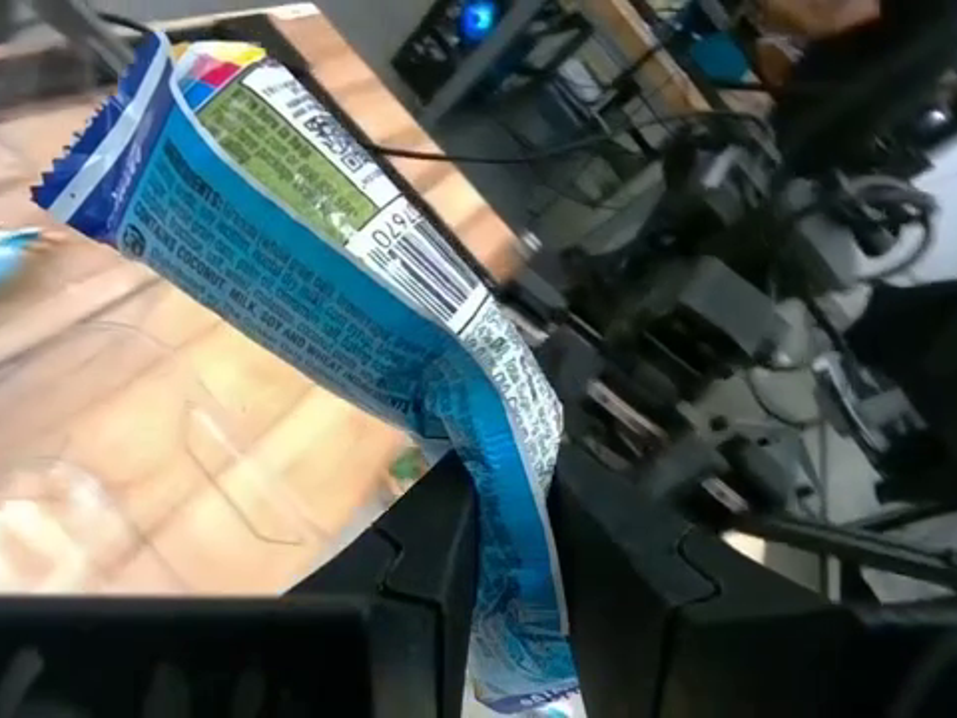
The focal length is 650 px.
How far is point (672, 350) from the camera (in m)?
0.339
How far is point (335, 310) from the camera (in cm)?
8.8
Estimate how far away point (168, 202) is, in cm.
8.4
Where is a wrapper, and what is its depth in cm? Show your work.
Pixel: (216, 176)
Edge pixels: (120, 84), (557, 573)
Span in pixels = √((557 − 120)² + (573 − 84)²) = 656 px
Physical span ≈ 8.8 cm
Distance from the camera = focal length × physical span ÷ span in pixels = 650 × 8.8 ÷ 656 = 8.7 cm
